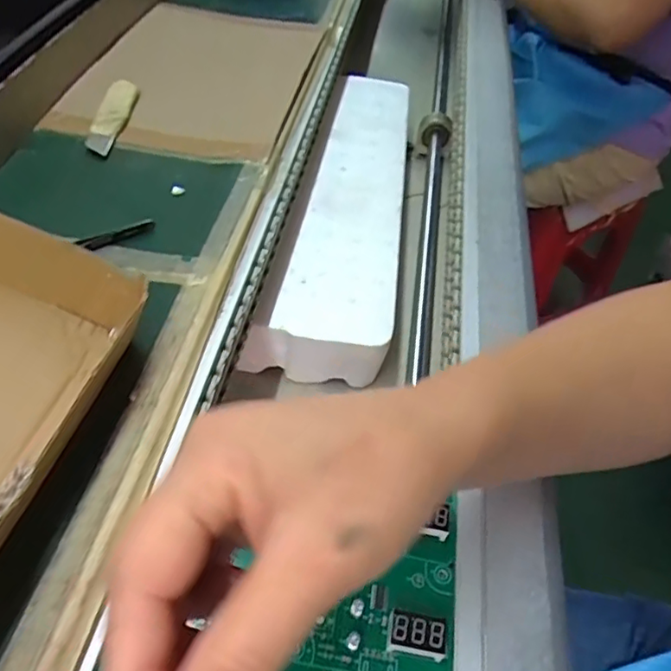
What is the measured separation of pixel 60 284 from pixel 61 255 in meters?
0.020

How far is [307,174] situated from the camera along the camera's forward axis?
536 millimetres

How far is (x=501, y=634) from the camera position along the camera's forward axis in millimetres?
240

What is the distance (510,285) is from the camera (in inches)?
14.66

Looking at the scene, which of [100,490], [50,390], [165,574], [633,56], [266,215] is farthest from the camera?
[633,56]

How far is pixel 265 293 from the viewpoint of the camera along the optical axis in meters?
0.424

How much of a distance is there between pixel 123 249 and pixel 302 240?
6.37 inches

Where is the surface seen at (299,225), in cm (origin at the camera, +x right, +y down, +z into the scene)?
(-3.1, -9.5, 50.0)

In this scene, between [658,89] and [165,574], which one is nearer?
[165,574]

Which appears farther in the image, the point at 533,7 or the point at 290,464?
the point at 533,7

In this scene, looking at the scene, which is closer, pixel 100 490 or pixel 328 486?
pixel 328 486

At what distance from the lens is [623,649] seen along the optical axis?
38.8cm

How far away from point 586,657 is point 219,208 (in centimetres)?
39.1

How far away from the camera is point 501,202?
443mm

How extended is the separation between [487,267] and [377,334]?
90 millimetres

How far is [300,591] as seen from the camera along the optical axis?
152mm

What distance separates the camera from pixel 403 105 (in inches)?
27.14

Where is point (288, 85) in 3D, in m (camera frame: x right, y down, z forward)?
(-0.047, -0.249, 0.576)

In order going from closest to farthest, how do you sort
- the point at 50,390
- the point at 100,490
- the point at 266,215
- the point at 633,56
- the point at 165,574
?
the point at 165,574, the point at 100,490, the point at 50,390, the point at 266,215, the point at 633,56

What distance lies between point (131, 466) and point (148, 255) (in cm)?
15.3

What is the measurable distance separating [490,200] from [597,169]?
0.544 metres

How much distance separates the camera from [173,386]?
30.3cm

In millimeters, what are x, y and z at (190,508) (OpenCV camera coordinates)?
(-38, 46, 153)
